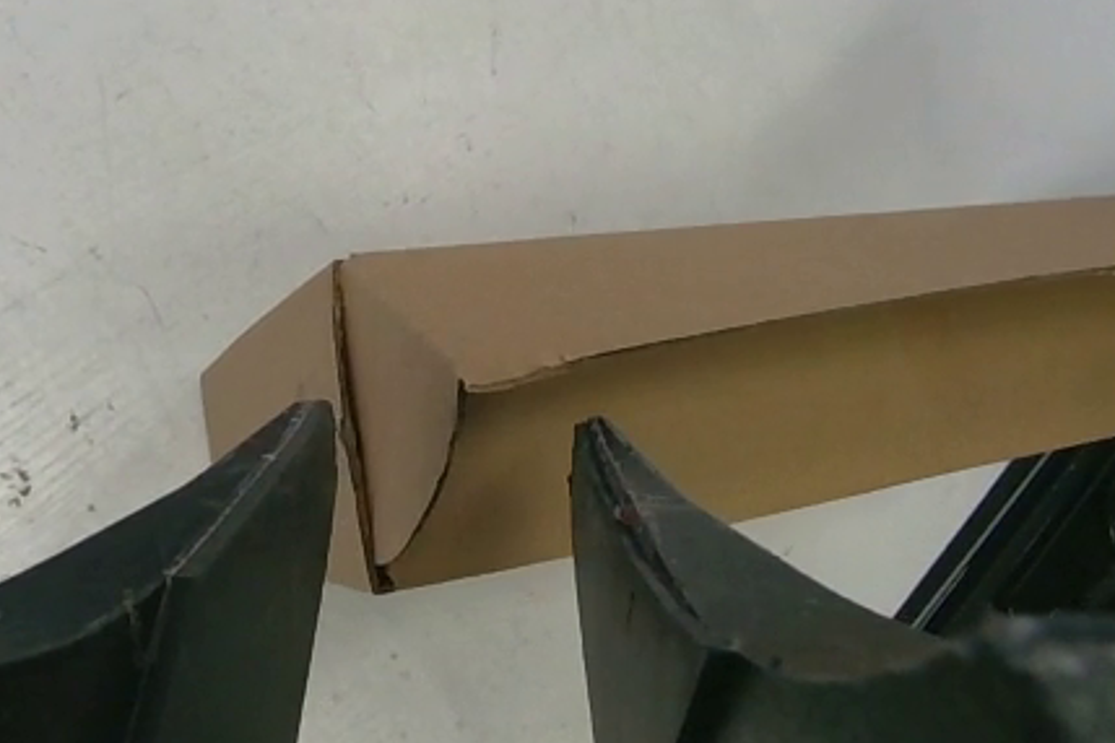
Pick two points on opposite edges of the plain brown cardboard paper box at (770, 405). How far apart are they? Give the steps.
Actual size ≈ 6.4 cm
Edges: (753, 223), (781, 510)
Apparent size = √((781 − 753)² + (510 − 223)²) = 288 px
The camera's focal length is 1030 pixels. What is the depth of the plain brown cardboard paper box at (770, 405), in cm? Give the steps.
Distance from the camera = focal length × actual size / apparent size = 1030 × 6.4 / 288 = 22.9 cm
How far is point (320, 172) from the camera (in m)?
0.384
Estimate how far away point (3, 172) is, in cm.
34.1
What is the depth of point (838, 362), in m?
0.232
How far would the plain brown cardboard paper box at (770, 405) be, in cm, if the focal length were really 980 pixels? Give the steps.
Distance from the camera = focal length × actual size / apparent size = 980 × 6.4 / 288 = 21.8 cm
